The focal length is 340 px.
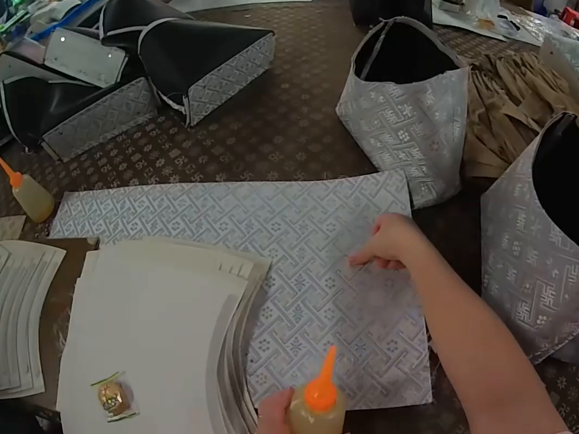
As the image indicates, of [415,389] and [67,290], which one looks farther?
[67,290]

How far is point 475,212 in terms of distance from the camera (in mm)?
499

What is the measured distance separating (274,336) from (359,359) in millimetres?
117

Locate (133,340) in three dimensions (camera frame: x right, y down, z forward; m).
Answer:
(-0.213, 0.159, 0.393)

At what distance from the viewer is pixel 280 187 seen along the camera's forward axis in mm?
567

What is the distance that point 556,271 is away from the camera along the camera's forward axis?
9.68 inches

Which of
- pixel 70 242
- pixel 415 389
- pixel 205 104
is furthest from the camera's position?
pixel 205 104

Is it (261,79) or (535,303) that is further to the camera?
(261,79)

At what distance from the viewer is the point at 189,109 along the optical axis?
0.620m

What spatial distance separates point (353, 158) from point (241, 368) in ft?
1.333

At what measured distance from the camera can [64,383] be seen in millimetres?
375

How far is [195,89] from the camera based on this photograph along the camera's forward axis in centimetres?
60.2

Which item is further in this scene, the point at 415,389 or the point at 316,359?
the point at 316,359

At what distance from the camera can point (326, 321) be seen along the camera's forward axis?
0.433 metres

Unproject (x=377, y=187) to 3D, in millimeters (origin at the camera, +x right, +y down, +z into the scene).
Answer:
(142, -50, 528)

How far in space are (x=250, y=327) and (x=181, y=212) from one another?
0.772 ft

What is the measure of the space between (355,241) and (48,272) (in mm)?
550

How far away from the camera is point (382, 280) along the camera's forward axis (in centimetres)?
45.9

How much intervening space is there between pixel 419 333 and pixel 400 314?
0.129 ft

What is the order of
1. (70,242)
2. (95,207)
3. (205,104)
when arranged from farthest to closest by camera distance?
(205,104)
(95,207)
(70,242)

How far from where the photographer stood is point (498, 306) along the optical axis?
345 millimetres

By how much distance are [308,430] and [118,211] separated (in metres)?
0.498

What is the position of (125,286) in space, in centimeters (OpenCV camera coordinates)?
(-24.5, 9.7, 44.6)
